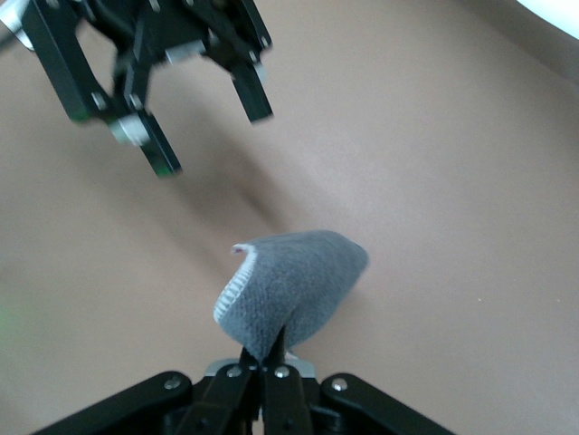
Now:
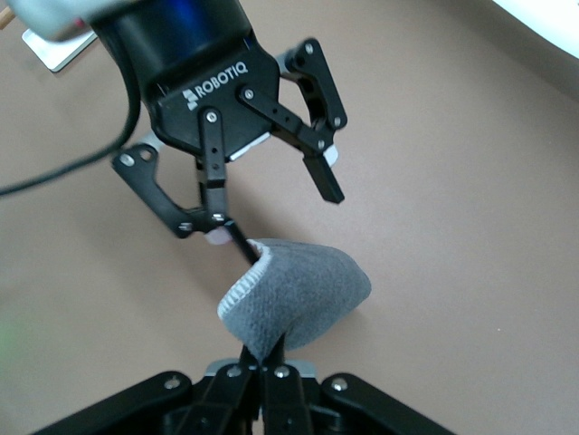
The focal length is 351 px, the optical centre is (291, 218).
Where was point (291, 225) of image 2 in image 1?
[277, 202]
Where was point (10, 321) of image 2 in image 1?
[2, 302]
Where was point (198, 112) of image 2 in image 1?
moved
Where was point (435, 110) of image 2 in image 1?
[419, 84]
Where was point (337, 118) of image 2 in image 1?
moved
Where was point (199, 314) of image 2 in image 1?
[188, 291]
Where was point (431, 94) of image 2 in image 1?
[415, 69]
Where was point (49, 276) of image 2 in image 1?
[38, 258]
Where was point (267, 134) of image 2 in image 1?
moved
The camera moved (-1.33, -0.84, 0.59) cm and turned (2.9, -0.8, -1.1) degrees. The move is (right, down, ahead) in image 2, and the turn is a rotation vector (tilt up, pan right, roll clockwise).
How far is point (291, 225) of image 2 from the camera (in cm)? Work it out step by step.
In image 1: (277, 202)
Lens distortion: small
Without the rotation = (277, 202) rotated by (-2.9, 0.8, 1.1) degrees = (282, 220)
Parallax in x = 282 - 291 = -9 px, too small to triangulate
Estimated depth ≈ 52.1 cm
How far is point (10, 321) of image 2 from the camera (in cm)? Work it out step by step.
In image 1: (2, 302)
Lens distortion: small
Without the rotation = (2, 302) rotated by (-2.9, 0.8, 1.1) degrees = (5, 314)
Parallax in y = 314 - 321 = -7 px, too small to triangulate
Estimated depth ≈ 54.0 cm
